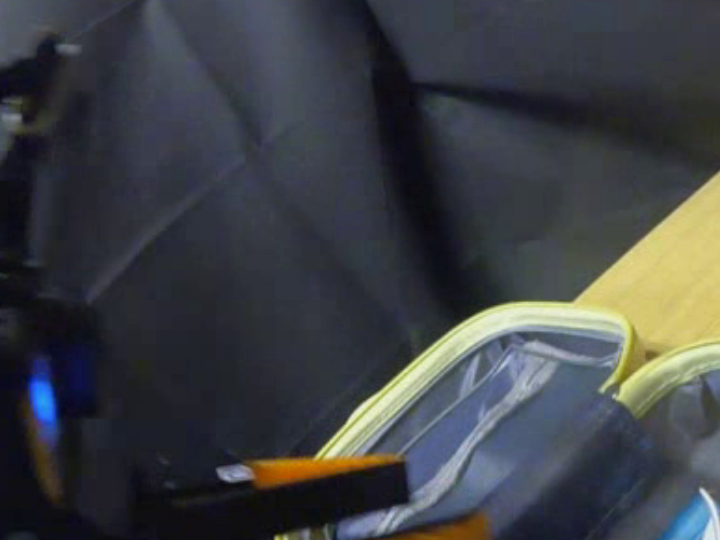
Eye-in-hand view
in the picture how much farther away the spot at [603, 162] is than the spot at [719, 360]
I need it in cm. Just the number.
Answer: 39.4
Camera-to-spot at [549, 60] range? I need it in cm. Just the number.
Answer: 60.4
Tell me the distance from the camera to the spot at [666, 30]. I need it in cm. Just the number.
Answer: 45.3
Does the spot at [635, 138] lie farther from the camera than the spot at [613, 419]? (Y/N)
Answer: Y
